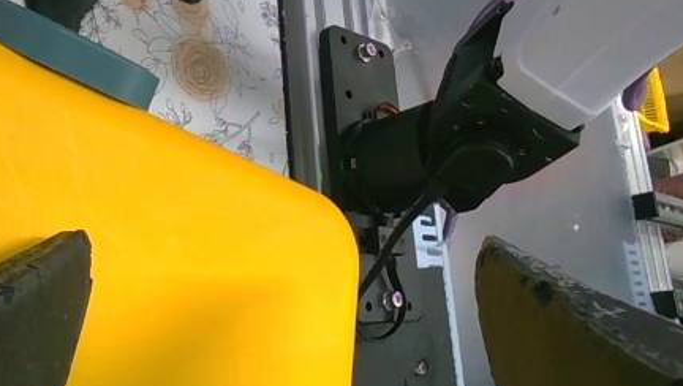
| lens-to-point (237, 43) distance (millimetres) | 409 |
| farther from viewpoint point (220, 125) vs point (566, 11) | point (220, 125) |
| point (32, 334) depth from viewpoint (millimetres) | 115 |
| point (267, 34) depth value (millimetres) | 429 |
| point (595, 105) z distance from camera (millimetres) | 332 |
